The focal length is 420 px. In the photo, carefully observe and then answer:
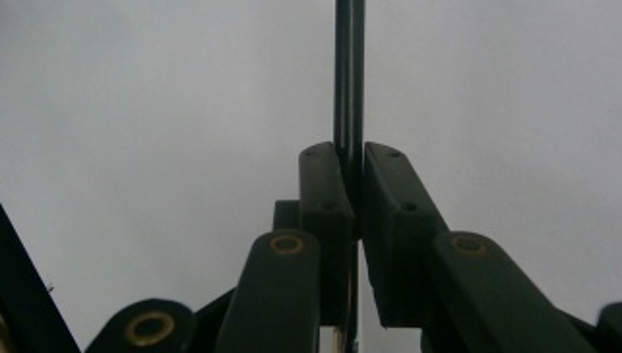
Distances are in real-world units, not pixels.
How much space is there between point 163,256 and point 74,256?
0.04 m

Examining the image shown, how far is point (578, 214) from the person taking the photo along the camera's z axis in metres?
0.15

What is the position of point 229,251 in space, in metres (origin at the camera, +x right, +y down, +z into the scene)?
(-0.033, 0.030, 0.174)

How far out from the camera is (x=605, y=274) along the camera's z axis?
0.14 meters

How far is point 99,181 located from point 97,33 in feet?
0.25

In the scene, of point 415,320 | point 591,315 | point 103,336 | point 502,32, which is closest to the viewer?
point 103,336

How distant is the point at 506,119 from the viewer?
0.16 m

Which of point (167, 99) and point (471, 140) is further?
point (167, 99)

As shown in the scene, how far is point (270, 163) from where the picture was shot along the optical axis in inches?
6.93

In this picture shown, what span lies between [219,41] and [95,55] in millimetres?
65

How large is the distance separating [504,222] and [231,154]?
11.1 centimetres

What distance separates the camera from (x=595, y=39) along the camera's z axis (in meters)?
0.15

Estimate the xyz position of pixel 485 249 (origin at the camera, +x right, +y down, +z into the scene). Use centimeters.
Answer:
(2.9, 1.2, 7.0)

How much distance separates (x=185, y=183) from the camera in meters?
0.18

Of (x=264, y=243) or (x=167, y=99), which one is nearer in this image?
(x=264, y=243)

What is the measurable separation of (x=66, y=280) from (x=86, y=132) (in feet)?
0.22

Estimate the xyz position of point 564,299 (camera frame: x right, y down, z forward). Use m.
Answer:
(0.087, 0.042, 0.145)

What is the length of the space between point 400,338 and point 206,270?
3.17 inches

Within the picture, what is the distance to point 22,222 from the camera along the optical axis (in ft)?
0.64

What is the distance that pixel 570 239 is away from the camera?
14.8 centimetres

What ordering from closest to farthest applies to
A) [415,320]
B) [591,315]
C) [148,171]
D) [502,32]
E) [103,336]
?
[103,336] → [415,320] → [591,315] → [502,32] → [148,171]

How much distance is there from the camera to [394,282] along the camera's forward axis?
7.7 cm

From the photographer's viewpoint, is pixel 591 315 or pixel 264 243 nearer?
pixel 264 243
